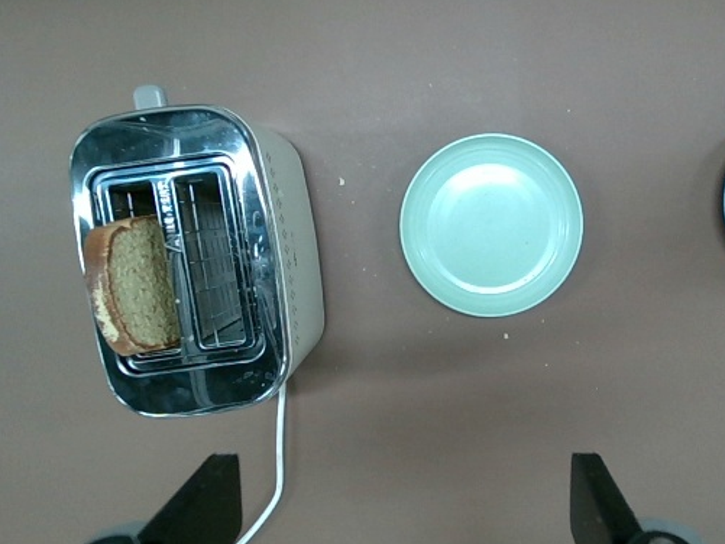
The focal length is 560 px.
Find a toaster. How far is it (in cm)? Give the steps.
Position in the image: (222, 181)
Opposite edges: (174, 107), (224, 410)
Span in the image = √((224 − 174)² + (410 − 107)²) = 307 px
Real span ≈ 24.2 cm
Depth = focal length × real span / span in the image = 560 × 24.2 / 307 = 44.1 cm
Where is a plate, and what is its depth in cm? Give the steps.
Position in the image: (491, 214)
Opposite edges: (491, 133), (491, 316)
Span in the image = 316 − 133 = 183 px
Real span ≈ 19.9 cm
Depth = focal length × real span / span in the image = 560 × 19.9 / 183 = 60.9 cm
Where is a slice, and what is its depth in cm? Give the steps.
Position in the image: (128, 277)
Opposite edges: (118, 221), (142, 352)
Span in the image = √((142 − 118)² + (352 − 221)²) = 133 px
Real span ≈ 10.0 cm
Depth = focal length × real span / span in the image = 560 × 10.0 / 133 = 42.1 cm
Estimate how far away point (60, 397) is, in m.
0.630
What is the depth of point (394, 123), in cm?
61.7
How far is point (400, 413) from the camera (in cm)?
64.4
